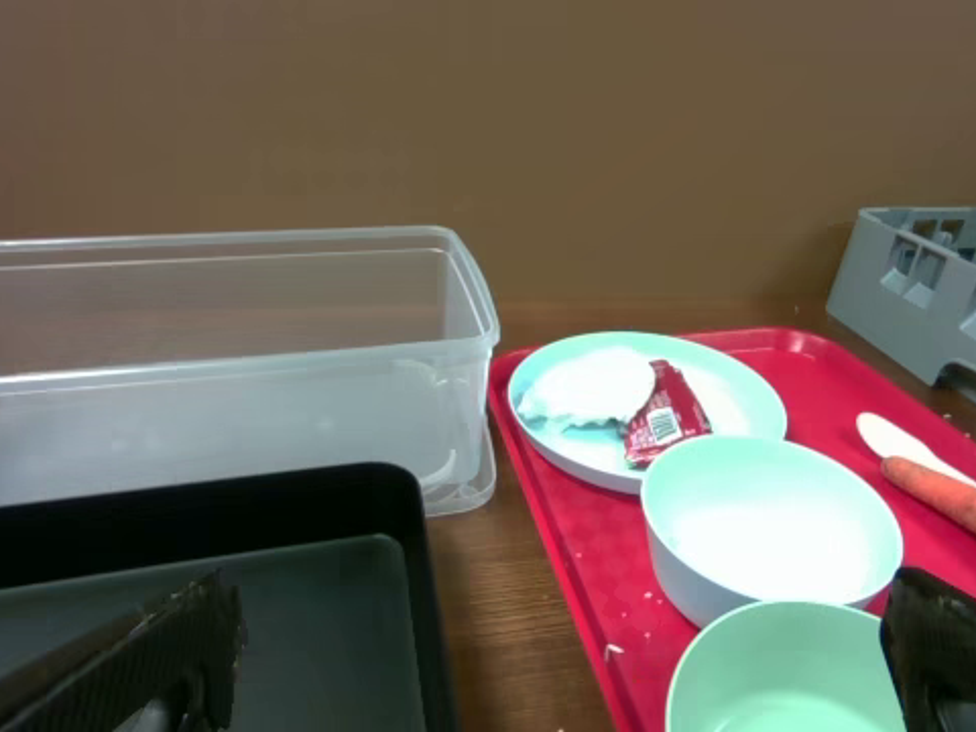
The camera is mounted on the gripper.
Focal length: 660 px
In the photo, the plate at [741, 403] is found to the right of the gripper.
The horizontal offset in the image from the tool tip to the spoon at [889, 440] is 211 mm to the right.
The camera sees the plate at [741, 403] at a depth of 461 mm.
